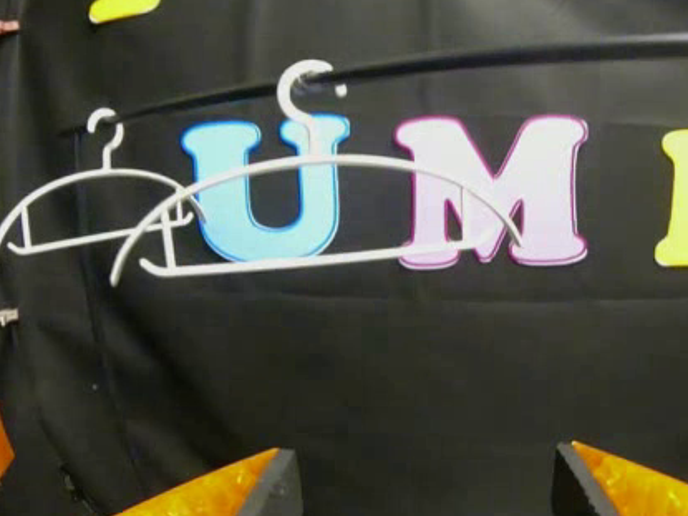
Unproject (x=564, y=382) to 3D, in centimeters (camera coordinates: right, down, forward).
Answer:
(42.3, 28.5, 95.0)

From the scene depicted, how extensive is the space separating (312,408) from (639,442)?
703mm

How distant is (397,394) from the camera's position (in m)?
1.00

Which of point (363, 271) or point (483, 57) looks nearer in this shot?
point (483, 57)

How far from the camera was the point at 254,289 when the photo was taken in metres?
1.00

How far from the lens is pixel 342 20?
90.0cm

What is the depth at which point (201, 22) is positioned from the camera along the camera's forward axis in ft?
3.03

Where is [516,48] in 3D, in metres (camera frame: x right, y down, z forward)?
(0.113, -0.160, 0.317)

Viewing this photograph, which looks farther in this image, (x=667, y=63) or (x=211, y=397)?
(x=211, y=397)

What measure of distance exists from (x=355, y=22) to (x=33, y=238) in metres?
0.85

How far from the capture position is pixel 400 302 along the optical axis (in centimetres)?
96.6

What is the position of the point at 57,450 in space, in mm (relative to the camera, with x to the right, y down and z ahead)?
(-748, 560, 1130)

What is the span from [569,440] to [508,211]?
1.846 feet

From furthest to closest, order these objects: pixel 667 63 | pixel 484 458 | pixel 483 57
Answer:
1. pixel 484 458
2. pixel 667 63
3. pixel 483 57

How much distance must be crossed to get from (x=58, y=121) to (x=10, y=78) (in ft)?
0.61

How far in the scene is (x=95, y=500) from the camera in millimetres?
1175

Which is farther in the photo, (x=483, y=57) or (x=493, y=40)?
(x=493, y=40)

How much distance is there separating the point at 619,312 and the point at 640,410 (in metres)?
0.27

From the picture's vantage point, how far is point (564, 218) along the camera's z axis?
2.913 feet

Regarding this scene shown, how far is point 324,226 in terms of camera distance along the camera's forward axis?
955mm

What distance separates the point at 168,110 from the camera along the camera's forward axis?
563mm

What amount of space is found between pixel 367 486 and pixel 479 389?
36.4cm

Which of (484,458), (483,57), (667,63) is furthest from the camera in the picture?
(484,458)
